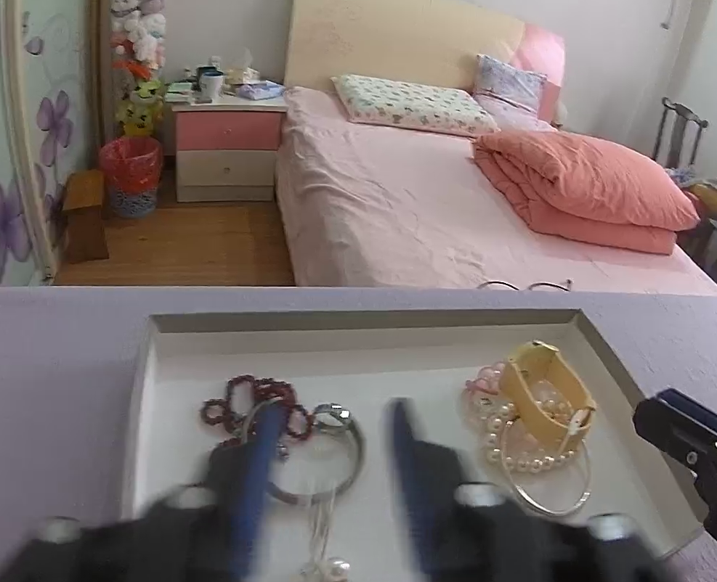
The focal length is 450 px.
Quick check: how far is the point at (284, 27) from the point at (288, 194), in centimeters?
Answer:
88.1 centimeters
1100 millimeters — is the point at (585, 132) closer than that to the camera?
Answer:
no
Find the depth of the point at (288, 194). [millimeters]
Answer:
1549 millimeters
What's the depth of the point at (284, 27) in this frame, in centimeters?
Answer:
175.6 centimeters
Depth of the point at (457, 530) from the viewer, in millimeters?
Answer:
81 millimeters
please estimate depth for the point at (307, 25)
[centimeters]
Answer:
171.6 centimeters
